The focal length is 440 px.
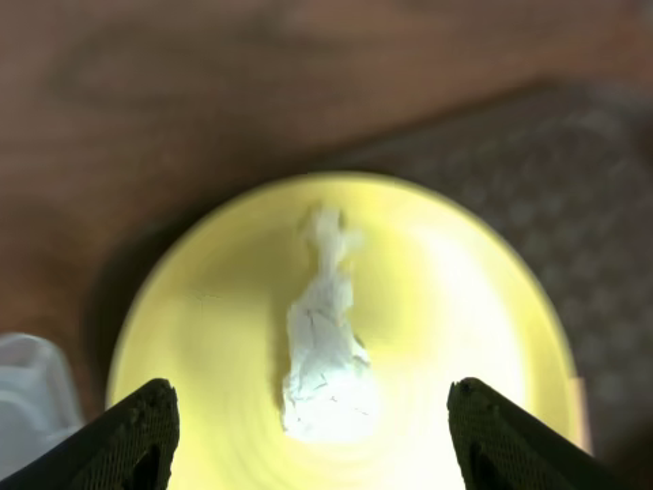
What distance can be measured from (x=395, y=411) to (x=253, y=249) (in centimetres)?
9.4

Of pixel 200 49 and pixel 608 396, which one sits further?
pixel 200 49

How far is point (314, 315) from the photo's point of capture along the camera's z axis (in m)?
0.19

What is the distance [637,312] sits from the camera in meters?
0.21

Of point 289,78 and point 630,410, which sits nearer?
point 630,410

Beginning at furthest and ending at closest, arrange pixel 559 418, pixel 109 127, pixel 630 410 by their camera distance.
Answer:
pixel 109 127, pixel 630 410, pixel 559 418

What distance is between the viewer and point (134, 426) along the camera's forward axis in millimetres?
78

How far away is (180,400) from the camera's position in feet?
0.60

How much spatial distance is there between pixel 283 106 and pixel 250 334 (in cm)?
11.8

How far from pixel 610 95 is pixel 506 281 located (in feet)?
0.43

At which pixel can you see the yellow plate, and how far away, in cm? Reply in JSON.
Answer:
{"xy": [442, 300], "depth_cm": 20.0}

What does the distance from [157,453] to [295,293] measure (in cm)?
11.6

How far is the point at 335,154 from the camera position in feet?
0.74

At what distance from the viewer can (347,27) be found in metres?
0.25

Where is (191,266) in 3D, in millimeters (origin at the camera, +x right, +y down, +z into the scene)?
(-59, 9, 190)

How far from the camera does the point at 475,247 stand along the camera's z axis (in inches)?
7.66

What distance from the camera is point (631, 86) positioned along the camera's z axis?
0.805ft

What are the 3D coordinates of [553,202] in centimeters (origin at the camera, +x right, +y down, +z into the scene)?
(11.3, -2.1, 22.4)
